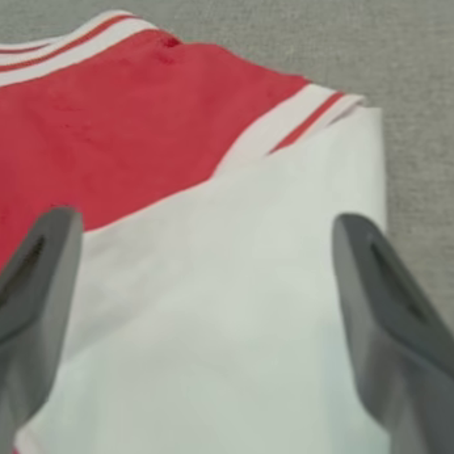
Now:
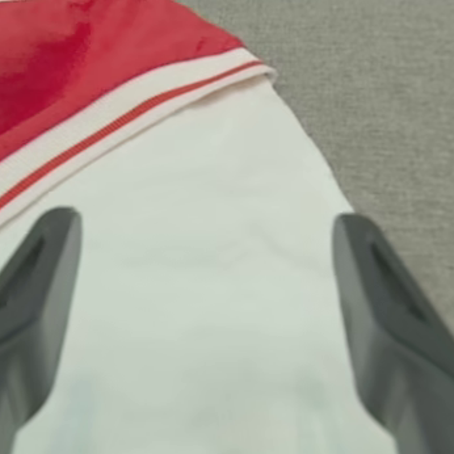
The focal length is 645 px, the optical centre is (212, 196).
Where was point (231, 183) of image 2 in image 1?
[257, 330]
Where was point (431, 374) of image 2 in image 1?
on the gripper
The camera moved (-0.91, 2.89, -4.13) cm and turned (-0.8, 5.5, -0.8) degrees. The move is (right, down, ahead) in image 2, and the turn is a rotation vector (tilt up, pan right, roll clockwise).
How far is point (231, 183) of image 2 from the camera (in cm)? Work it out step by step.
Match in image 1: (257, 330)
Lens distortion: small
Corrected for the turn = (257, 330) rotated by (0.8, -5.5, 0.8) degrees = (193, 321)
Disparity in y = 321 − 183 = 138 px
Pixels from centre = 321 − 196 = 125 px
Depth = (focal length × move down − pixels from centre × move ahead) / disparity = (645 × 2.89 − 125 × (-4.13)) / 138 = (1864.05 − (-516.25)) / 138 = 2380.3 / 138 = 17.2 cm
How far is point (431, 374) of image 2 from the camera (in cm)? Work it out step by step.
Match in image 1: it moves with the camera, so can't triangulate
Depth ≈ 7.9 cm
